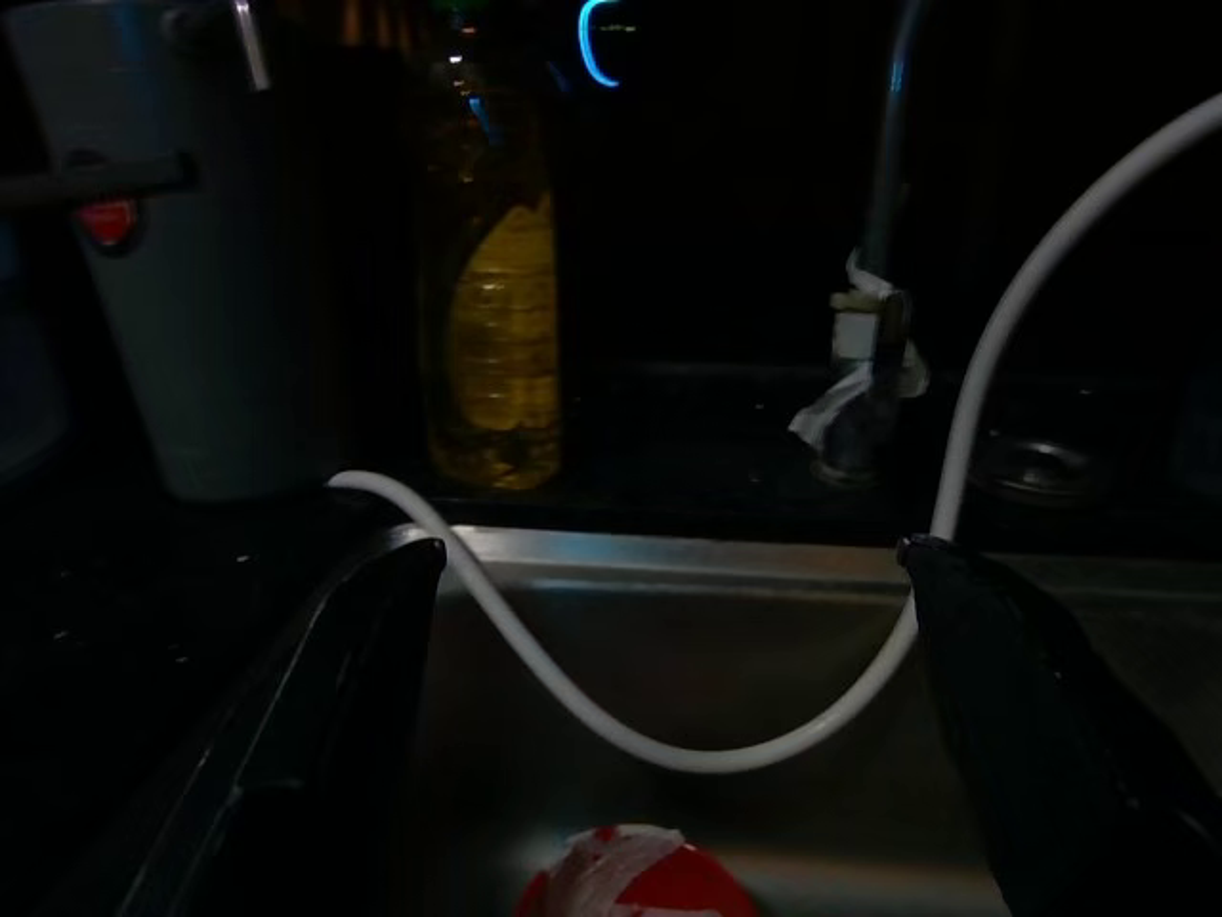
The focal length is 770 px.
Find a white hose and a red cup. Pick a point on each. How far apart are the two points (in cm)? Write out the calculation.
White hose: at (669, 755), depth ~ 38.3 cm
Red cup: at (640, 881), depth ~ 41.1 cm
Difference across the image ~ 8.1 cm
Depth difference = 41.1 - 38.3 = 2.8 cm
Distance = sqrt(difference across the image**2 + depth difference**2) = sqrt(8.1**2 + 2.8**2) = 8.6 cm
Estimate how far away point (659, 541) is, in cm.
41.1
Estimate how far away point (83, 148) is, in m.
0.34
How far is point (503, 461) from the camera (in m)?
0.44
